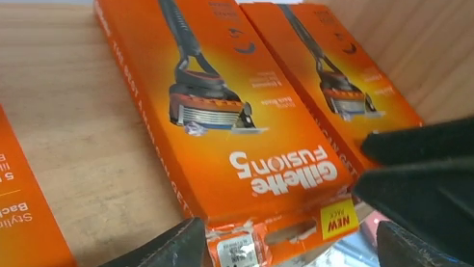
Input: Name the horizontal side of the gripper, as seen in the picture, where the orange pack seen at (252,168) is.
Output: left
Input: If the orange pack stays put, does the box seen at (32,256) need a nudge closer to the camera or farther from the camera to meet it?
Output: farther
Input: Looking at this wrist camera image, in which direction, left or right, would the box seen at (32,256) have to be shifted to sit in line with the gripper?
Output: right
